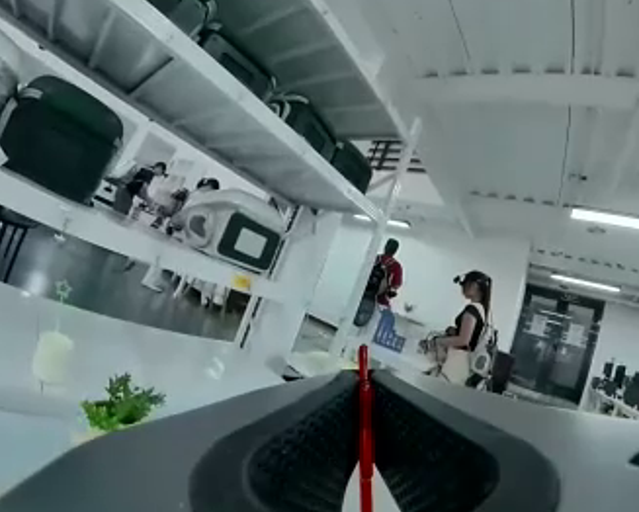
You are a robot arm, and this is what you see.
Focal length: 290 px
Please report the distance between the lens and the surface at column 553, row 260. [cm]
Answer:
approx. 447.0 cm
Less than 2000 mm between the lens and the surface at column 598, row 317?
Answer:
no
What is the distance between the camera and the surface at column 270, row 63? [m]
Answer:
approx. 1.165 m
